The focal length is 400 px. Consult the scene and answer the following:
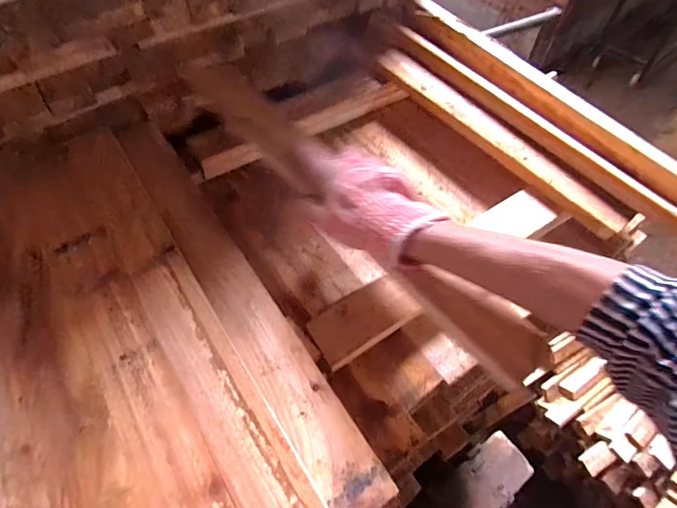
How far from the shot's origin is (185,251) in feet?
1.336

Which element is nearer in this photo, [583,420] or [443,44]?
[443,44]

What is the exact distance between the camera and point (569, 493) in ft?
4.623

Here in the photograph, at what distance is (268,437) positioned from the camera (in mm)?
302

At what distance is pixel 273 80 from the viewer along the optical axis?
62.1 cm

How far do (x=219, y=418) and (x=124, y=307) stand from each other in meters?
0.142

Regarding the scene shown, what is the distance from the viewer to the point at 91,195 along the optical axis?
17.41 inches

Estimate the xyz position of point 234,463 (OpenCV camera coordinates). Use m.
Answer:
(-0.075, 0.154, 0.294)

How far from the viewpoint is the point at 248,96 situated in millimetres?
615

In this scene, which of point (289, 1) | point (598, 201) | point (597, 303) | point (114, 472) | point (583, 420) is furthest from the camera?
point (583, 420)

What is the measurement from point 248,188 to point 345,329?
10.36 inches

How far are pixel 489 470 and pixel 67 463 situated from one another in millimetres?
1244

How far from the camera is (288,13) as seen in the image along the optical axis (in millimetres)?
580

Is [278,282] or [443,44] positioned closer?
[278,282]

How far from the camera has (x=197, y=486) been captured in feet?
0.942

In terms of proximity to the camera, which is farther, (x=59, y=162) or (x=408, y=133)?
(x=408, y=133)

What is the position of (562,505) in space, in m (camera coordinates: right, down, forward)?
(0.823, 0.924, 1.434)

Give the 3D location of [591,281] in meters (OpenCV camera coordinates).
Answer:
(0.166, 0.018, 0.254)

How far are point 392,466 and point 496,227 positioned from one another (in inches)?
10.89

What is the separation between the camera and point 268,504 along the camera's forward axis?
27.8cm

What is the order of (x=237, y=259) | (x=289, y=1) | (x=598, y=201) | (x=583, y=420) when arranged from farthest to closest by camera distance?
(x=583, y=420) > (x=289, y=1) > (x=598, y=201) > (x=237, y=259)

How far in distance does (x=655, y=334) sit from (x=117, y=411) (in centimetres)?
38.0

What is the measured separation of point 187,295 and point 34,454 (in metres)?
0.157
